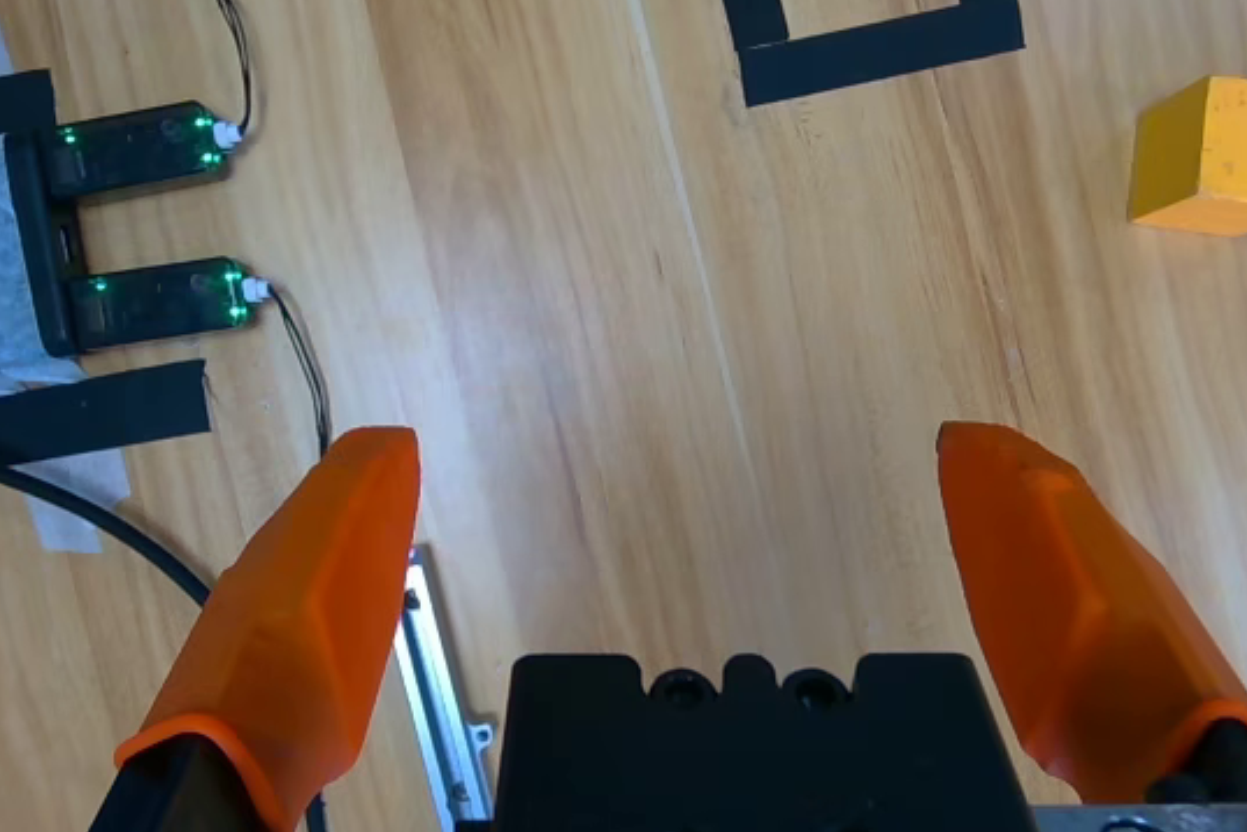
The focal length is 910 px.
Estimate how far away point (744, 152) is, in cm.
31.6
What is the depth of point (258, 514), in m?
0.308
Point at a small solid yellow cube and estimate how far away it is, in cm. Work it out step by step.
Pixel: (1231, 152)
Opposite edges: (1220, 232), (1239, 80)
Apparent size = sqrt((1239 - 1220)^2 + (232 - 80)^2) = 153 px
Physical size ≈ 5.1 cm
Distance from the camera = focal length * physical size / apparent size = 910 * 5.1 / 153 = 30.3 cm
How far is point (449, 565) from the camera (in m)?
0.312
